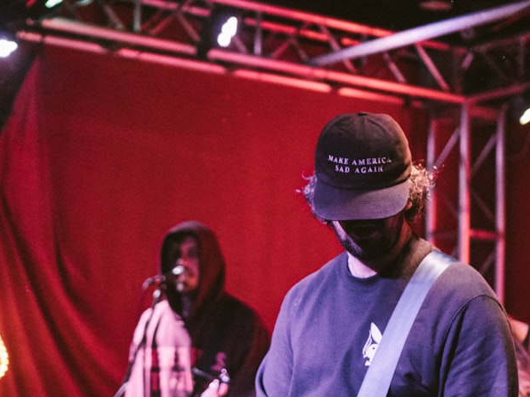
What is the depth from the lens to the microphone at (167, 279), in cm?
603.5
